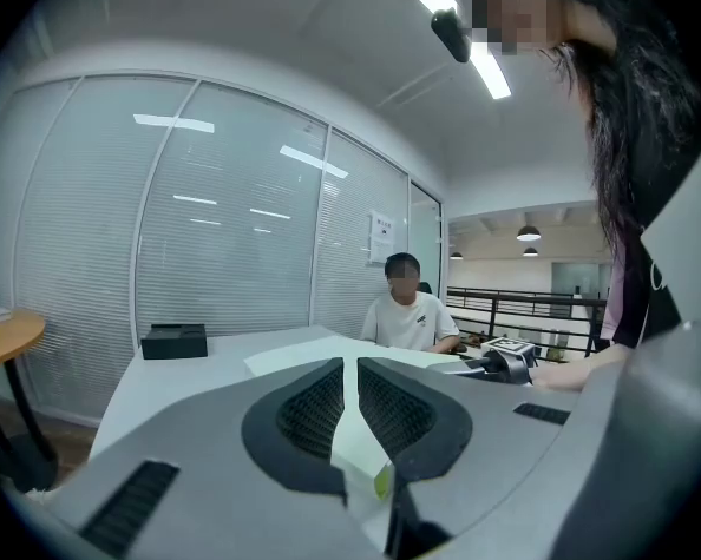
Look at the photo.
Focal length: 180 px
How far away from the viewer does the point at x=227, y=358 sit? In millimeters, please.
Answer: 545 millimeters
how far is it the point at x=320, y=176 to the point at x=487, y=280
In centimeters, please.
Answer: 571.9 centimeters
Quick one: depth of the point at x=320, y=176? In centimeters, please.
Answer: 111.9 centimeters
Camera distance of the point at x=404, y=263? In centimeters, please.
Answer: 83.6 centimeters
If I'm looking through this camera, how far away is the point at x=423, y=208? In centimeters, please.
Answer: 197.9 centimeters
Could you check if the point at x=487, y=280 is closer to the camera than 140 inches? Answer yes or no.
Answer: no
